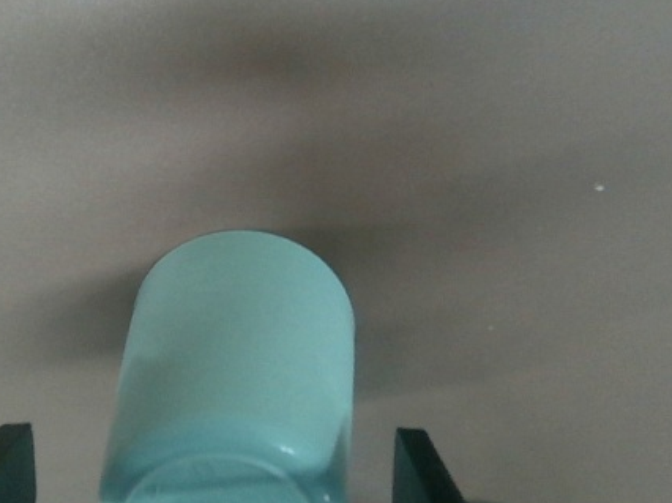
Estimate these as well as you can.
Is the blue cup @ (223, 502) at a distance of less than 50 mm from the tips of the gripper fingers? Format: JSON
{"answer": true}
